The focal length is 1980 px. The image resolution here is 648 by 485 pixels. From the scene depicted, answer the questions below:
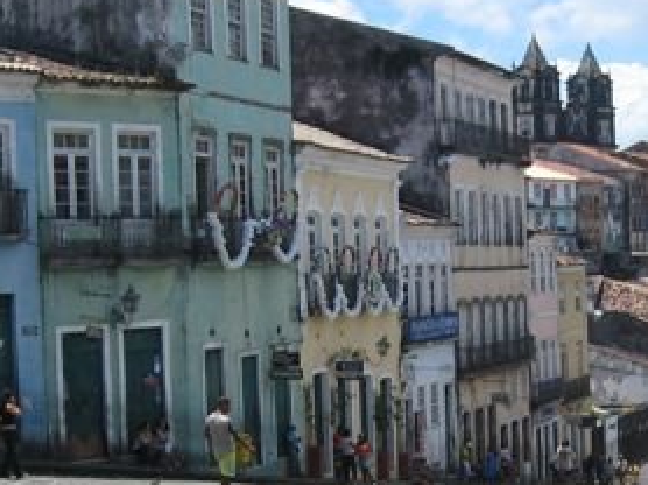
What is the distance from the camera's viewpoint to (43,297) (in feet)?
99.7

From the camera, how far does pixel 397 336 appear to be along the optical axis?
142 ft

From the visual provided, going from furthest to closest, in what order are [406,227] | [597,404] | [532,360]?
[597,404], [532,360], [406,227]

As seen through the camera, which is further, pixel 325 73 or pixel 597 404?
pixel 597 404

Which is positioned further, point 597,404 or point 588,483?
point 597,404

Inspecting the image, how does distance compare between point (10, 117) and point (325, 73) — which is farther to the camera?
point (325, 73)

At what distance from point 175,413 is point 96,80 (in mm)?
5646

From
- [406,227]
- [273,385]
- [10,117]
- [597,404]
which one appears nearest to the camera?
[10,117]

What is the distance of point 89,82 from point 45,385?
15.5 feet

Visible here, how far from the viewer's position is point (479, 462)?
160 ft

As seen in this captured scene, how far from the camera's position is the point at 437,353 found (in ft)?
153

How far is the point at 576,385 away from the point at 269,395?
27115 millimetres

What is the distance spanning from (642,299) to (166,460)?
1902 inches

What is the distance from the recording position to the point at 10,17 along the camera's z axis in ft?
111

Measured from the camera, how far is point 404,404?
43909mm

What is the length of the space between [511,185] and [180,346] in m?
24.5

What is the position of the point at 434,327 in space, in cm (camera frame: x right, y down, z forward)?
(257, 197, 4603)

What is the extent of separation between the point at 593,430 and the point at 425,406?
1598 cm

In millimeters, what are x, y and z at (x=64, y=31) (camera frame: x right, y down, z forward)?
(-4309, -3506, 33635)

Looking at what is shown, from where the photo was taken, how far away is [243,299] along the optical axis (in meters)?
35.0

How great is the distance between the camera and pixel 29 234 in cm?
3015

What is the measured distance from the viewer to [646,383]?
6790 centimetres

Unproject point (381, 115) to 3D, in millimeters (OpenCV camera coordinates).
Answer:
(1406, -3119, 48911)
